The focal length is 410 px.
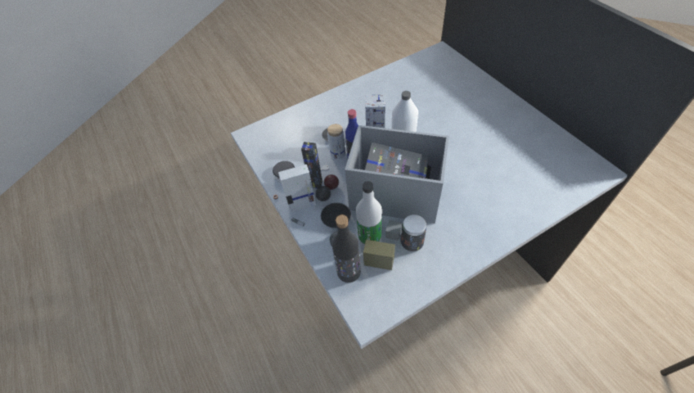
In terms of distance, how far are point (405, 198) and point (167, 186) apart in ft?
6.53

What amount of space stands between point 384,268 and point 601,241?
1638 mm

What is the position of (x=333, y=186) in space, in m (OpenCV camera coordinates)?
(-0.048, -0.037, 1.453)

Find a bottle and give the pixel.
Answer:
(345,251)

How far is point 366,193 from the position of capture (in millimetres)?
1118

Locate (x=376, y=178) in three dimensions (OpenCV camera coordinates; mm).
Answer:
(90, -57, 1253)

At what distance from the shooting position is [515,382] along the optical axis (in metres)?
1.87

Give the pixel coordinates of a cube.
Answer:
(394, 230)

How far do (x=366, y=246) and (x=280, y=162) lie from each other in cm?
51.5

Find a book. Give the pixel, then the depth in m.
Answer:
(396, 161), 1.328 m

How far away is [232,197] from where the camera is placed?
2625 millimetres

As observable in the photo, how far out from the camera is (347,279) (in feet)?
4.09

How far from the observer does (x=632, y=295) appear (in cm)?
207.7

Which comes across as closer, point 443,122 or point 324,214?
point 324,214

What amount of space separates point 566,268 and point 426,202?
4.416 ft

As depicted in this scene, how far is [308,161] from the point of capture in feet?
4.53

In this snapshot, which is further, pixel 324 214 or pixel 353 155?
pixel 324 214

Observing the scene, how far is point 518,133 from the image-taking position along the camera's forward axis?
1597mm

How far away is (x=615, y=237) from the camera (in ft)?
7.49

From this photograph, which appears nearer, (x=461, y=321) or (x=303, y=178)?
(x=303, y=178)
